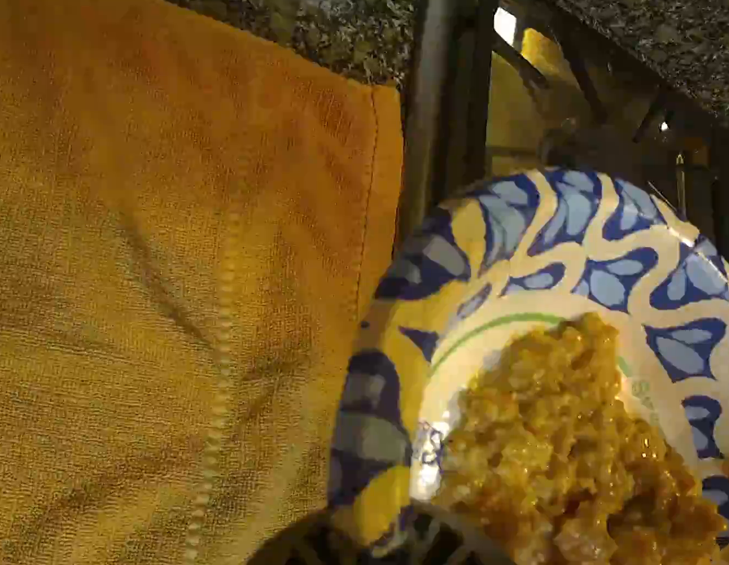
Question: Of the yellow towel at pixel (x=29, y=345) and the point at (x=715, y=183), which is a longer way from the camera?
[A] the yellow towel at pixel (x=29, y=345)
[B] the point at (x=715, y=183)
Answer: B

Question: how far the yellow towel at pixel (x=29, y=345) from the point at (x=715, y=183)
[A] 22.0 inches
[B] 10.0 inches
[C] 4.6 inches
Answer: A

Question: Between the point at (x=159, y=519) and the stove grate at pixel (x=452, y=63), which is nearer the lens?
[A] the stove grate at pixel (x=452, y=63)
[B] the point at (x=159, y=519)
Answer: B

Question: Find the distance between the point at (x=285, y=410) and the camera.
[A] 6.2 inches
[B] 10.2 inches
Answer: B

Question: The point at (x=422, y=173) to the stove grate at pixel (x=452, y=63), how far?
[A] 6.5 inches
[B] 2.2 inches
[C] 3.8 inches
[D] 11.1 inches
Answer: C

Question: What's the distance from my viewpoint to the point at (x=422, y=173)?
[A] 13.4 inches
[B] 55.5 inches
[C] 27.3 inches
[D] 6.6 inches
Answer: A

